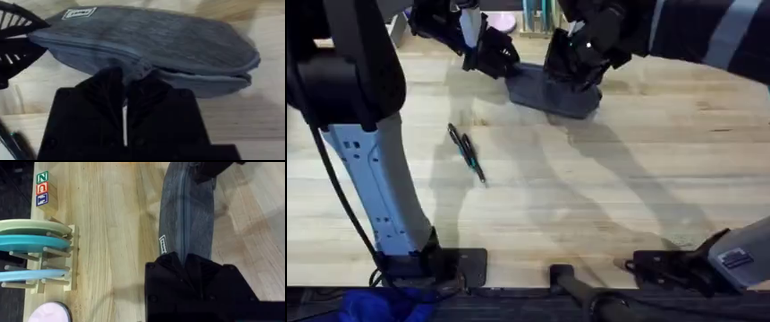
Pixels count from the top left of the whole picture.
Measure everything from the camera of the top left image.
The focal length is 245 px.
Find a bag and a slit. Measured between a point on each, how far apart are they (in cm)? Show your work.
Bag: pixel (173, 40), depth ~ 21.5 cm
Slit: pixel (207, 73), depth ~ 19.4 cm
Gap across the image ~ 3.6 cm
Depth gap = 21.5 - 19.4 = 2.1 cm
Total distance = sqrt(gap across the image**2 + depth gap**2) = sqrt(3.6**2 + 2.1**2) = 4.2 cm
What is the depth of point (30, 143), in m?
0.367
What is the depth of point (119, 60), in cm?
21.2
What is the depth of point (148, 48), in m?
0.207
